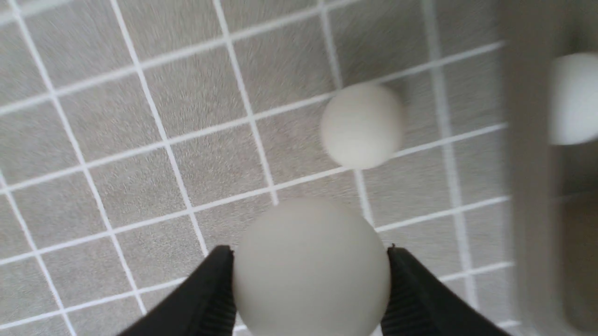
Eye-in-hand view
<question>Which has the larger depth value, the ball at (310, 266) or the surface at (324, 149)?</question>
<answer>the surface at (324, 149)</answer>
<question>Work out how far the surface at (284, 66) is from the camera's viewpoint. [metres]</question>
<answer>It's roughly 0.216 metres from the lens.</answer>
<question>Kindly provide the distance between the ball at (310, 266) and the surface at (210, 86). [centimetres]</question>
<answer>That's roughly 14.6 centimetres.</answer>
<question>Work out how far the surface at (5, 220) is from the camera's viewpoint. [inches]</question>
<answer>9.6 inches.</answer>
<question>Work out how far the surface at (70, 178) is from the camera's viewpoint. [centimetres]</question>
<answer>Looks like 23.6 centimetres.</answer>
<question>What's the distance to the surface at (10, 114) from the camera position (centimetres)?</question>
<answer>It's 22.7 centimetres away.</answer>
